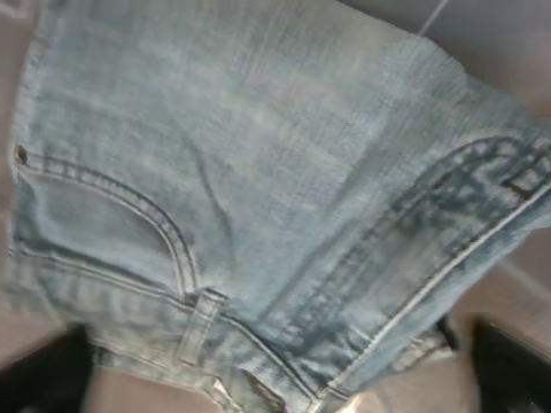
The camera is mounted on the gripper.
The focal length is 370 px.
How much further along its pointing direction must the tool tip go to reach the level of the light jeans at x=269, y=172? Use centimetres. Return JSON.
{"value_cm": 9.5}
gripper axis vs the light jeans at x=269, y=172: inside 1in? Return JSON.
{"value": true}
